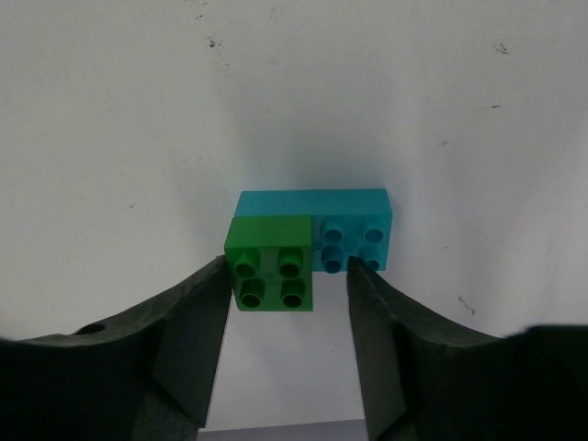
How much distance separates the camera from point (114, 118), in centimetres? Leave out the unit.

14.2

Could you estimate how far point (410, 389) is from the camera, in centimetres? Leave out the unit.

6.4

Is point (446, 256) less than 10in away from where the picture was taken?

yes

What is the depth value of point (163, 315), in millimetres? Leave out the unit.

85

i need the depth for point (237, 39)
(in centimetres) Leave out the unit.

12.4

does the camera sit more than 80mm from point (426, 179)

yes

